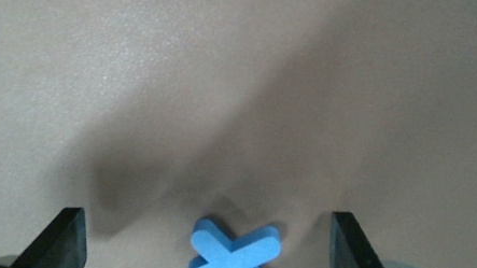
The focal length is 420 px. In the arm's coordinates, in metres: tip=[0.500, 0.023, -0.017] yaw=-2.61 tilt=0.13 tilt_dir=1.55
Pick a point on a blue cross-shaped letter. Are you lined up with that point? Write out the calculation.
Blue cross-shaped letter: pixel (225, 259)
Where the gripper would land: (208, 231)
Offset right in the picture ≈ 0.008 m
Offset up in the picture ≈ 0.000 m
Picture right, in the arm's axes = (cos(yaw), sin(yaw)) = (cos(-2.61), sin(-2.61)) = (-0.862, -0.507)
Picture up, in the arm's axes = (-sin(yaw), cos(yaw)) = (0.507, -0.862)
Move = offset right × picture right + offset up × picture up = 0.008 × (-0.862, -0.507) + 0.000 × (0.507, -0.862) = (-0.007, -0.004) m
New position = tip + move = (0.500, 0.023) + (-0.007, -0.004) = (0.493, 0.019) m
Distance to move = √((-0.007)² + (-0.004)²) = 0.008 m
Lined up (within 0.02 m)? 0.008 < 0.02, so yes
